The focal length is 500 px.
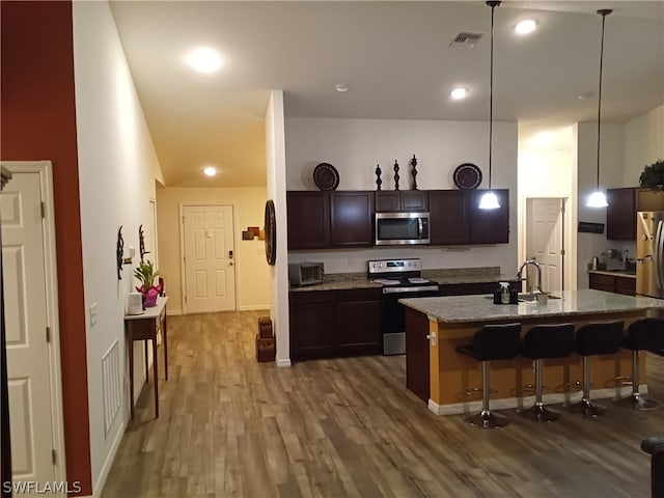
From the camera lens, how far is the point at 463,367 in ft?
13.3

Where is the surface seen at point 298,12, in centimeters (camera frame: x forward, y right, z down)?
(383, -26, -182)

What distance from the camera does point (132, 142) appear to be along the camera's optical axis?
462 centimetres

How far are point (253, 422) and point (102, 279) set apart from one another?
166 cm

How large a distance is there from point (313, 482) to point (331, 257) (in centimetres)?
356

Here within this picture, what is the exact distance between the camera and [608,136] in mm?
7094

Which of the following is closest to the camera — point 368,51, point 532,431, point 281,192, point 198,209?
point 532,431

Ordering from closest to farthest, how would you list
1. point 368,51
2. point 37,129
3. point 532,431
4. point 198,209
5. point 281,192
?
point 37,129 → point 532,431 → point 368,51 → point 281,192 → point 198,209

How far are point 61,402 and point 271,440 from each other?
149 cm

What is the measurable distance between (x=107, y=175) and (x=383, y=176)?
3.72 metres

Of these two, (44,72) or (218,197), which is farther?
(218,197)

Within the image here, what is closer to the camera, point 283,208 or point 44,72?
point 44,72

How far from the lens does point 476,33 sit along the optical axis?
4.27 meters

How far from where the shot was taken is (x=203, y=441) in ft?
11.9

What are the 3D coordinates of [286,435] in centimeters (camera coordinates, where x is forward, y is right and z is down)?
(372, -34, 140)

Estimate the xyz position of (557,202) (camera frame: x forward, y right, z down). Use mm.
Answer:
(8203, 3736, -764)

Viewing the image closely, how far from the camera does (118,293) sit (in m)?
3.78

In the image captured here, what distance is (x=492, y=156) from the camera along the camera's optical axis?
6680 millimetres

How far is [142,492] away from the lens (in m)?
2.95

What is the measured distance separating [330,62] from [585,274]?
16.1ft

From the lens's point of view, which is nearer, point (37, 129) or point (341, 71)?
point (37, 129)

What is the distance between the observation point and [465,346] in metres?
3.92

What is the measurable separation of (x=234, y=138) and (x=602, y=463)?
17.7 feet
